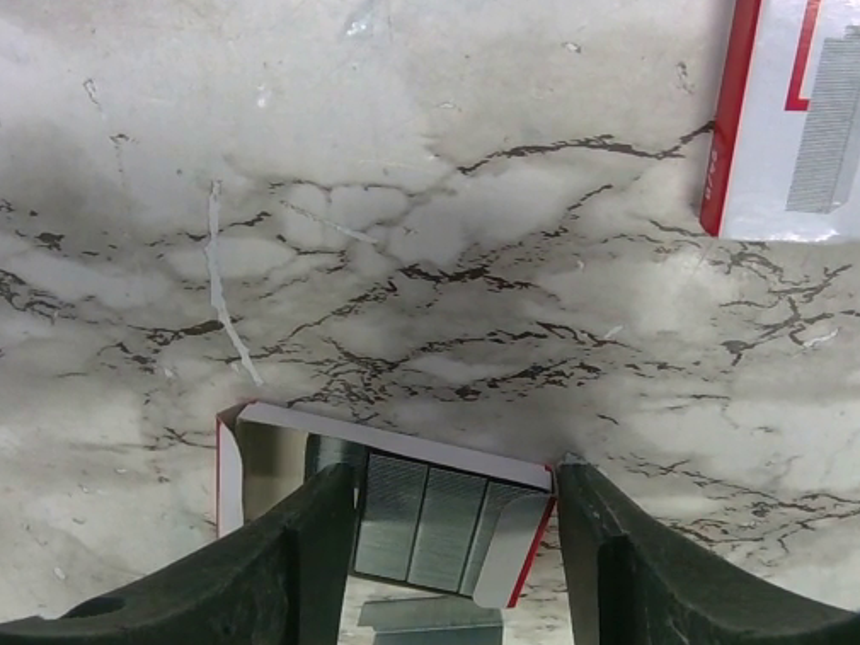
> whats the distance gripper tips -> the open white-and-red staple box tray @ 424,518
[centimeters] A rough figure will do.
I'd put it at 1 cm.
